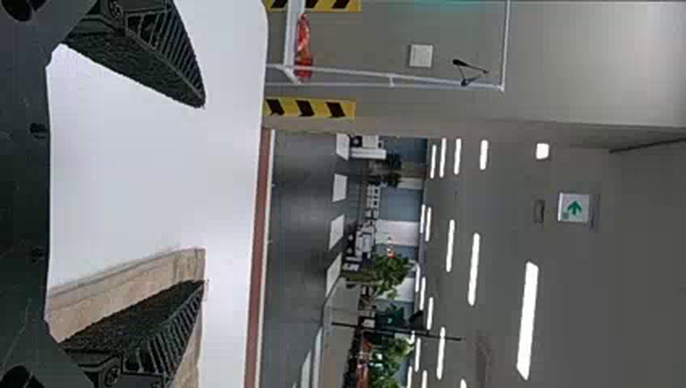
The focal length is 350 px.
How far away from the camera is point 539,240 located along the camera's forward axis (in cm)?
376.5

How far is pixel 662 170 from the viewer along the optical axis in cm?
214.2

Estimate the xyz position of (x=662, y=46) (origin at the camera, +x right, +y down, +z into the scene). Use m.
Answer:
(1.694, -0.778, 1.844)

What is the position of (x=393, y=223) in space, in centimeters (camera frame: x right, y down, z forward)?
(192.2, 118.8, 1329.5)

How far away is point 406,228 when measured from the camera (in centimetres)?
1321.0

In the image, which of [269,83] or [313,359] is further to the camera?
[313,359]

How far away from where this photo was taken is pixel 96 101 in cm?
26.5

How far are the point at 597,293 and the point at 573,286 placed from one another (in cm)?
34.7

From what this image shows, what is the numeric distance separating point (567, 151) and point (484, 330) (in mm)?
3287

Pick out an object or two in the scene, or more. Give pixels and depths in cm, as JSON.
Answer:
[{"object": "towel", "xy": [120, 299], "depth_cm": 30.1}]

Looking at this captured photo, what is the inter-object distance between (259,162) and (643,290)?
2.825 meters

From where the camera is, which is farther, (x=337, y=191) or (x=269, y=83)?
(x=337, y=191)

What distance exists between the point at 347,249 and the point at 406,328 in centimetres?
353.2

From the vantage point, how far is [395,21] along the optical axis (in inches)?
80.95

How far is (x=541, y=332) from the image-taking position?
3.555 m

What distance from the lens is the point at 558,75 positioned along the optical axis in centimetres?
191.4

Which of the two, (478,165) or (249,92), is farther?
(478,165)

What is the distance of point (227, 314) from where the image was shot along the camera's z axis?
1.715ft
